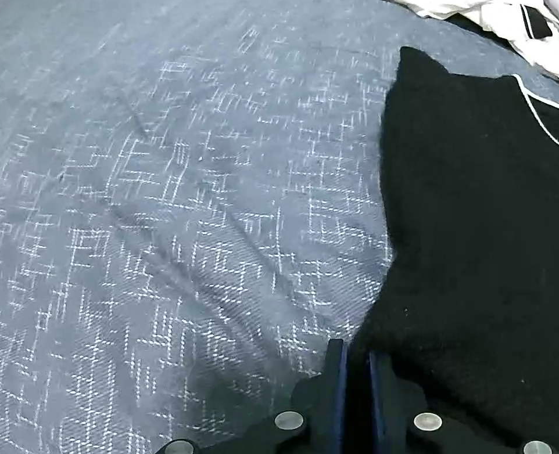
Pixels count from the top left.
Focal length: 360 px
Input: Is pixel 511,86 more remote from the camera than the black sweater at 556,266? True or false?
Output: true
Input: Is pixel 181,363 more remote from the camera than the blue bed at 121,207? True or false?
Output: false
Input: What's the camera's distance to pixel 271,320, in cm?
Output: approx. 13.4 centimeters
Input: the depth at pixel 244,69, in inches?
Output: approx. 9.1 inches
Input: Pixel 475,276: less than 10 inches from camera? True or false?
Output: true
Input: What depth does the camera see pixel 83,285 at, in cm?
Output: approx. 13.8 centimeters
